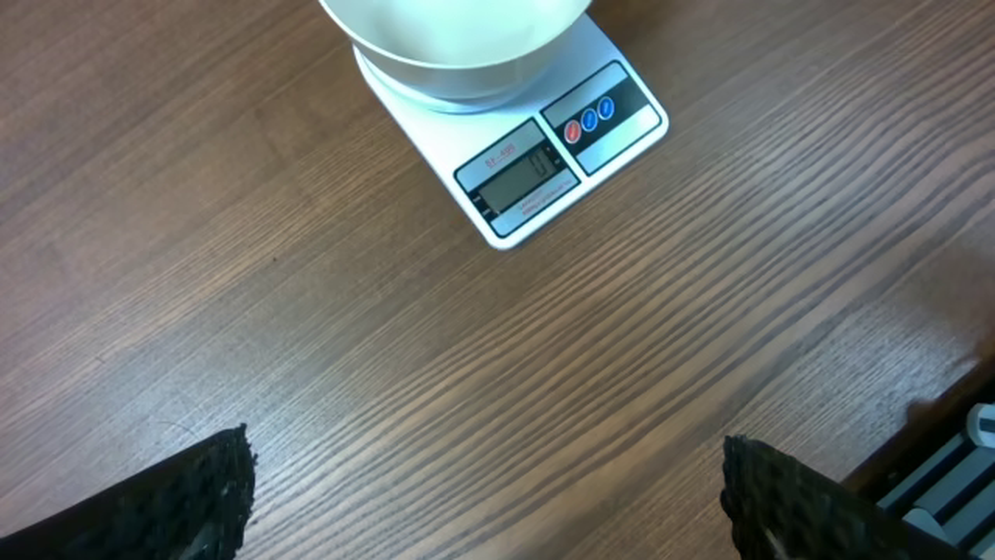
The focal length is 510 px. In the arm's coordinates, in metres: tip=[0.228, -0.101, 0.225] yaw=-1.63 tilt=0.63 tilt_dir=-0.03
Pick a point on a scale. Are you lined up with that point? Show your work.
Scale: at (520, 148)
Where the gripper would land if lowered straight down: (503, 395)
Offset right in the image ≈ 0.009 m
Offset up in the image ≈ 0.161 m
Image right, in the arm's axes = (cos(yaw), sin(yaw)) = (cos(-1.63), sin(-1.63)) = (-0.059, -0.998)
Image up, in the arm's axes = (-sin(yaw), cos(yaw)) = (0.998, -0.059)
Move = offset right · image right + offset up · image up = 0.009 · (-0.059, -0.998) + 0.161 · (0.998, -0.059) = (0.160, -0.018) m
Goal = tip + move = (0.228, -0.101) + (0.160, -0.018) = (0.388, -0.119) m
Distance to move = √(0.160² + (-0.018)²) = 0.161 m
Lined up (within 0.02 m)? 0.161 ≥ 0.02, so no
